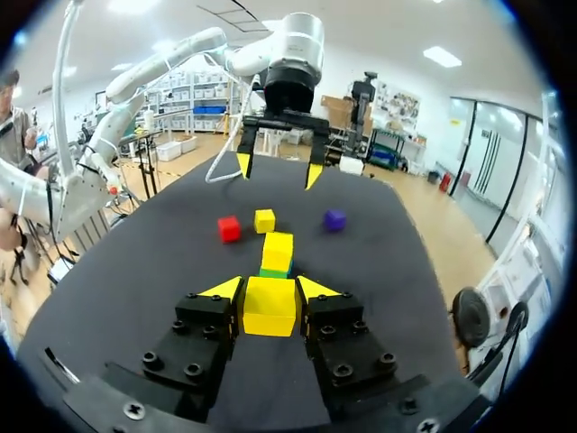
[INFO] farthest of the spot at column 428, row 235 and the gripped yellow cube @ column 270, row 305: The spot at column 428, row 235.
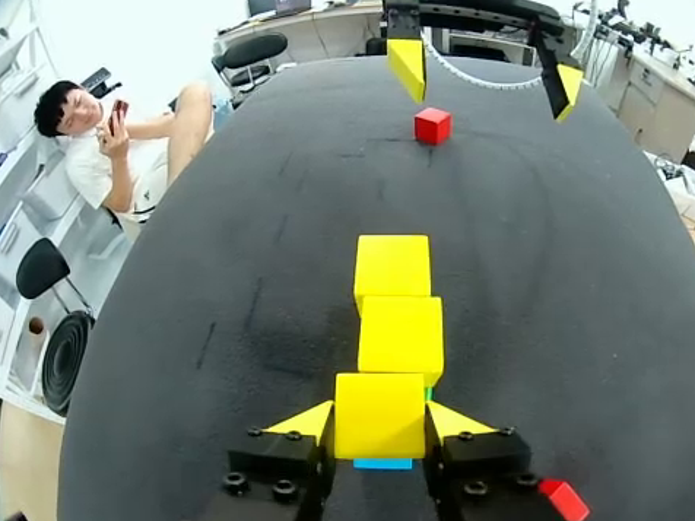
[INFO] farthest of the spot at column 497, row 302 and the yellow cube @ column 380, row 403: The spot at column 497, row 302.
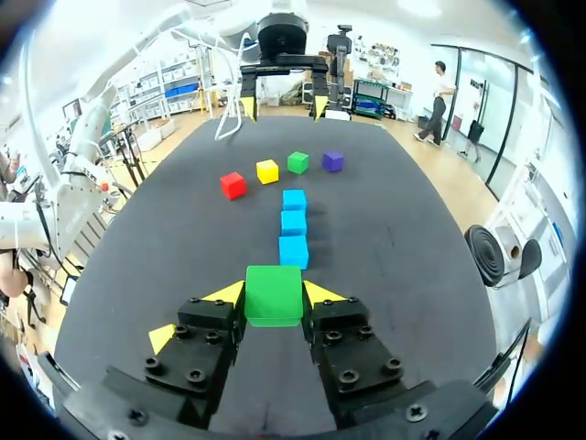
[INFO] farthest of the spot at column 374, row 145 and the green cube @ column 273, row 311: The spot at column 374, row 145.
